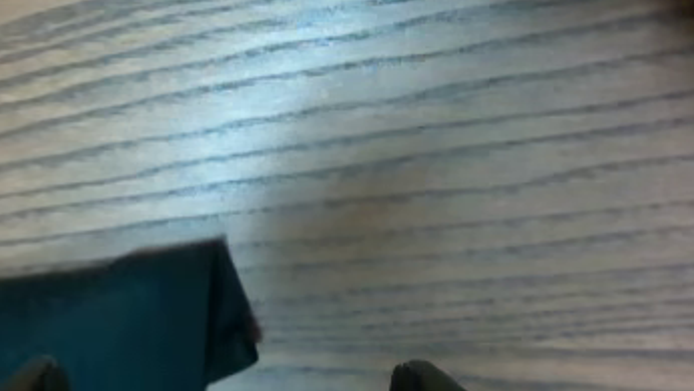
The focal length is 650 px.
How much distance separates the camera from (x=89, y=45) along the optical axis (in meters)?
0.19

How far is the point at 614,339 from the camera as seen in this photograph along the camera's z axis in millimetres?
207

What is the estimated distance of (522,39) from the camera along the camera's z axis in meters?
0.20

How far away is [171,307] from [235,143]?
0.06 meters

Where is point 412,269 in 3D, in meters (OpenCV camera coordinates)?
(0.018, 0.022, 0.203)

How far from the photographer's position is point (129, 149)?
0.20m

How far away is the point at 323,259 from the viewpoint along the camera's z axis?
0.20 metres

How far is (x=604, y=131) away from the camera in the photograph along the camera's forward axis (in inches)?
7.86

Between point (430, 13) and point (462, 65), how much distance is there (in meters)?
0.02

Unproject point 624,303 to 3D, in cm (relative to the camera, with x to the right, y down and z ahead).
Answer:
(7.8, 3.1, 20.6)

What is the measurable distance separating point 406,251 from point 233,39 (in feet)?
0.27

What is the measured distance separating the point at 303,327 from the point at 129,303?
0.06m

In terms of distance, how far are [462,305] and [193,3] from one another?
12.2 cm

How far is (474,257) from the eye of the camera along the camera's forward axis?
203 millimetres

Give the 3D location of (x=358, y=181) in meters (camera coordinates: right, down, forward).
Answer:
(0.003, -0.004, 0.199)

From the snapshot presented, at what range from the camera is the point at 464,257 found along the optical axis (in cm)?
20.3

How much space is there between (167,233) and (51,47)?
0.230 feet

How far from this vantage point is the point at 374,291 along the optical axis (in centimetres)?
20.3
